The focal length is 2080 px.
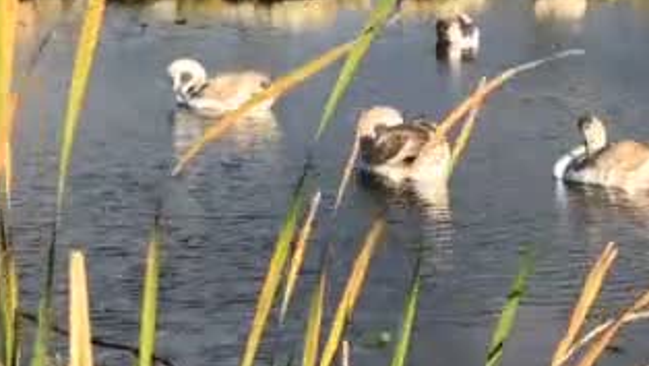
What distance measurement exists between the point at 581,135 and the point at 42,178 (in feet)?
7.04

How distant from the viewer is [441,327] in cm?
543

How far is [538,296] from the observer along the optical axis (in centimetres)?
573

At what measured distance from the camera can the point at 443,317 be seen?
5.55 m

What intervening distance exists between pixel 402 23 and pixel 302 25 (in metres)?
0.59

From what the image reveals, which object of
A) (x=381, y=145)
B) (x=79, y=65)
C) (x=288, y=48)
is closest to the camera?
(x=79, y=65)

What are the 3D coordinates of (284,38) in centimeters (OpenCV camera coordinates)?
(-22, -81, 1162)

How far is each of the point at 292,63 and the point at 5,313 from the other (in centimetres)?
877

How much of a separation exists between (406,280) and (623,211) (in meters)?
1.28

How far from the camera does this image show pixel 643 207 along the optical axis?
7012mm

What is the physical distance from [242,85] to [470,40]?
1991 mm

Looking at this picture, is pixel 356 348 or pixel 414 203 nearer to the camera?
pixel 356 348

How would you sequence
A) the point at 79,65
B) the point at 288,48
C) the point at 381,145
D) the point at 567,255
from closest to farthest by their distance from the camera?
the point at 79,65, the point at 567,255, the point at 381,145, the point at 288,48

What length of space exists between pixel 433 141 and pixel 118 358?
2898mm

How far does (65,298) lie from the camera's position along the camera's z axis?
18.6 ft

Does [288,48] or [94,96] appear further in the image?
[288,48]

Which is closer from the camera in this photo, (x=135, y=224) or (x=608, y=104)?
(x=135, y=224)

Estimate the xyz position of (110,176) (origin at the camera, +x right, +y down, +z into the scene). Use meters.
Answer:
(-0.76, -0.02, 7.48)

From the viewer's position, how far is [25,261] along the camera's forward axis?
19.9 feet

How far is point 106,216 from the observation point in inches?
268

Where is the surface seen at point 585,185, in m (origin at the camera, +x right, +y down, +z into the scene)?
(0.92, 0.01, 7.27)

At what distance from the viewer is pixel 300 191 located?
1871mm

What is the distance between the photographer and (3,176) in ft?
6.47
